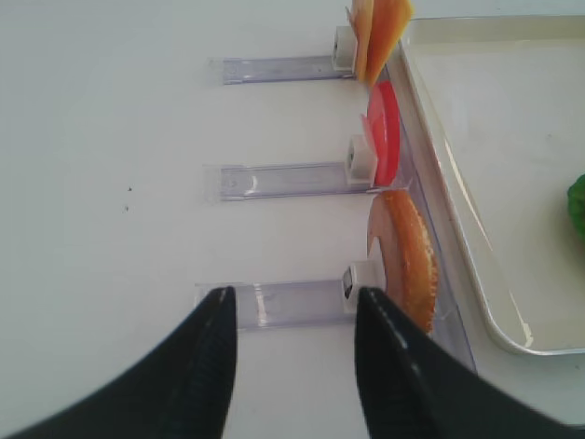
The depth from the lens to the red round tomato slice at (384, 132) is 33.5 centimetres.
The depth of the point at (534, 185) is 39.5 centimetres.
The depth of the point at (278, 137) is 42.3 centimetres.
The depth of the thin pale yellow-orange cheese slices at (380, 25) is 41.6 centimetres.
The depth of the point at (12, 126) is 42.9 centimetres.
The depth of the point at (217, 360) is 9.6 centimetres.
